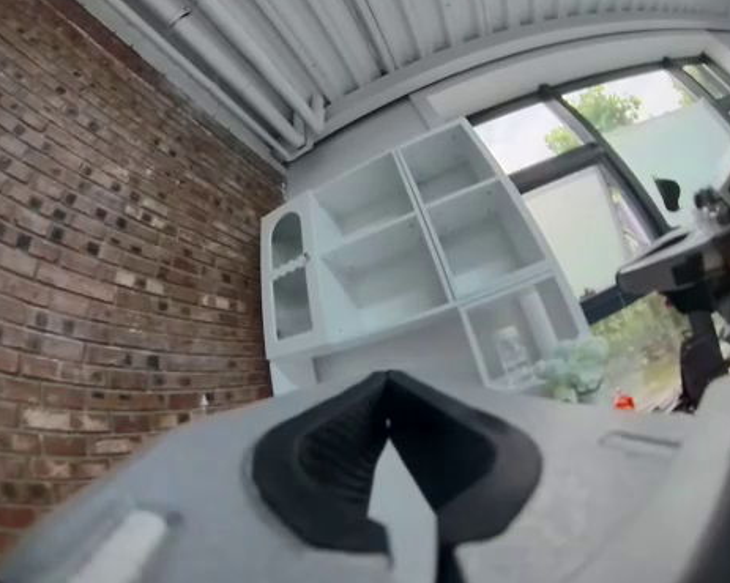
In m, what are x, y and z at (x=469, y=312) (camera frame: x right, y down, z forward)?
(0.271, 0.061, 0.594)

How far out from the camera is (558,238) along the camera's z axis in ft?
3.441

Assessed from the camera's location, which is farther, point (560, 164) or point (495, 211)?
point (560, 164)

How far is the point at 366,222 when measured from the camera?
102.8 centimetres

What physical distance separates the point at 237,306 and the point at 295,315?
0.904ft

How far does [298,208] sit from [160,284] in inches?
22.24

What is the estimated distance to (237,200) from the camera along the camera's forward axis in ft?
3.338

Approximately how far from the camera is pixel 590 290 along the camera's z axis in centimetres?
96.3

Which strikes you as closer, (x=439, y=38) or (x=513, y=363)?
(x=513, y=363)

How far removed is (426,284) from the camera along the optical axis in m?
0.872

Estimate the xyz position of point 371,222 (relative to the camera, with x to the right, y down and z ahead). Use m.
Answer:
(0.027, -0.304, 1.019)

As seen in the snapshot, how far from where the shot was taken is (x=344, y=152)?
1.298 m

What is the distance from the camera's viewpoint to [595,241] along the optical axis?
3.163 ft

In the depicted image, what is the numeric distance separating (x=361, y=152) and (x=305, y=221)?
701mm

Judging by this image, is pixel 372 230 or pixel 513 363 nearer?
pixel 513 363

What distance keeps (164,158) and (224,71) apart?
19.30 inches

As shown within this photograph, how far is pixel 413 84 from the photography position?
1094mm

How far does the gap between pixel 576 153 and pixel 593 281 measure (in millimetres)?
737

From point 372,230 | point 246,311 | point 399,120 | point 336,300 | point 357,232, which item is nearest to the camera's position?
point 372,230

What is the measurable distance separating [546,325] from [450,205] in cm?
52.3

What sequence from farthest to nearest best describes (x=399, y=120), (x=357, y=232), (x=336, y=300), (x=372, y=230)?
(x=399, y=120)
(x=357, y=232)
(x=336, y=300)
(x=372, y=230)

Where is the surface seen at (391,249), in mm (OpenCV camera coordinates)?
(101, -157, 877)

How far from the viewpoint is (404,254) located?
0.923 meters
